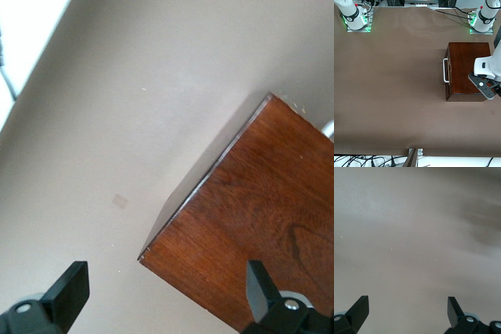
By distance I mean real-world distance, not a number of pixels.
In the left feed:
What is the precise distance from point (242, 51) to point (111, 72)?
0.237m

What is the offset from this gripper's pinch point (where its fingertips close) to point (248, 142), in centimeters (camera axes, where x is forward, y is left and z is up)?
(12.4, -8.8, 9.0)

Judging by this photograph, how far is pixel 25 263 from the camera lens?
0.642 metres

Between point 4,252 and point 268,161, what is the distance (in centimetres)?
63.7

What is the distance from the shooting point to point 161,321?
0.617 metres

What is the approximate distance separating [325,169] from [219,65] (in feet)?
0.895

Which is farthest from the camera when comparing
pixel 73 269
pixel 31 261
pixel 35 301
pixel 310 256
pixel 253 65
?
pixel 31 261

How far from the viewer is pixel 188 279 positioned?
1.114 feet

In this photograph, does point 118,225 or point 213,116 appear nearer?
point 213,116

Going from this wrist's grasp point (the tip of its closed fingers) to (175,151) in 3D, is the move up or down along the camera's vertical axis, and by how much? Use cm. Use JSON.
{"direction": "up", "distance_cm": 9.4}

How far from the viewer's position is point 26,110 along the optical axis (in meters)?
0.550

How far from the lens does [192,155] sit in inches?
20.24

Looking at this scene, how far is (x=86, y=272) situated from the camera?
157 millimetres

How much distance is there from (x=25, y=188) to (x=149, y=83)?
1.142ft

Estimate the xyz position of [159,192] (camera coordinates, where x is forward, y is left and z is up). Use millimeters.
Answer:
(544, 14, -52)

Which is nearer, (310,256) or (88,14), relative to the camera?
(310,256)

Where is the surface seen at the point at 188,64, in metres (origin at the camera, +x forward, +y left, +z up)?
(0.477, -0.038, 0.182)

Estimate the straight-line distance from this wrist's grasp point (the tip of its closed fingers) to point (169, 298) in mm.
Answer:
492

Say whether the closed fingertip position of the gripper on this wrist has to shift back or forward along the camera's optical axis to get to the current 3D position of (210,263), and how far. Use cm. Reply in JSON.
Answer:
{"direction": "forward", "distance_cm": 16.5}

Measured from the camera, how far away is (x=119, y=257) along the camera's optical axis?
1.953 feet

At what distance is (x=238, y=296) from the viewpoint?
33.3 cm

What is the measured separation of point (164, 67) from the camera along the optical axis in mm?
486

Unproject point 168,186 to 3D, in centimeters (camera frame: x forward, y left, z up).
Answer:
(53.7, -0.4, -3.8)

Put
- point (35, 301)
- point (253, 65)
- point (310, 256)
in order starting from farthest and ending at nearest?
point (253, 65) → point (310, 256) → point (35, 301)

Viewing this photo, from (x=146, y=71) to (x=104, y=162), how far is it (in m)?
0.194

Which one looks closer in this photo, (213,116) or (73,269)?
(73,269)

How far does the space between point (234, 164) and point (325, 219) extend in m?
0.121
